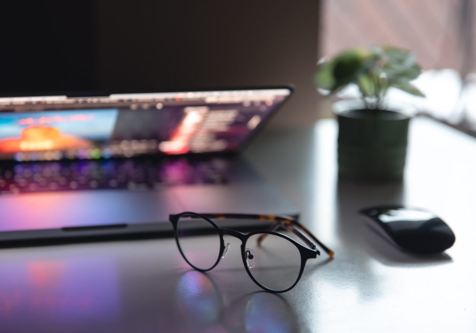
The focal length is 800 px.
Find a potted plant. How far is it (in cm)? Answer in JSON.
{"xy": [371, 111], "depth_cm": 101.6}
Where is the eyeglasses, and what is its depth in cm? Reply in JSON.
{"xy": [254, 250], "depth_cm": 79.3}
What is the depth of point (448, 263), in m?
0.766
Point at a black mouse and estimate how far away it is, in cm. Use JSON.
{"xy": [412, 228], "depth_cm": 78.7}
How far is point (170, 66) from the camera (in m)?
1.219
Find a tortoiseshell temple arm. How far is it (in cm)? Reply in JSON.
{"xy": [276, 226], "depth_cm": 81.2}
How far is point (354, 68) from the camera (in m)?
0.957
